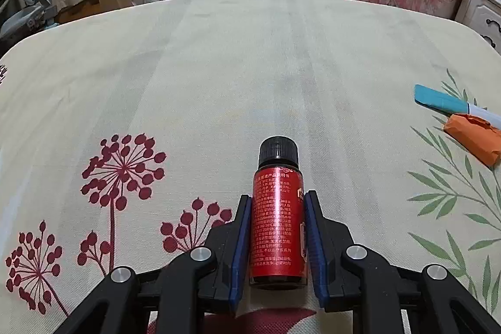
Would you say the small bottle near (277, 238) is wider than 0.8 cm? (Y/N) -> Y.
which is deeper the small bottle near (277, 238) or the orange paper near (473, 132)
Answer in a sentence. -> The orange paper is further.
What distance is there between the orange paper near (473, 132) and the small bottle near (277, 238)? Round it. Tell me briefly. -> About 16 cm apart.
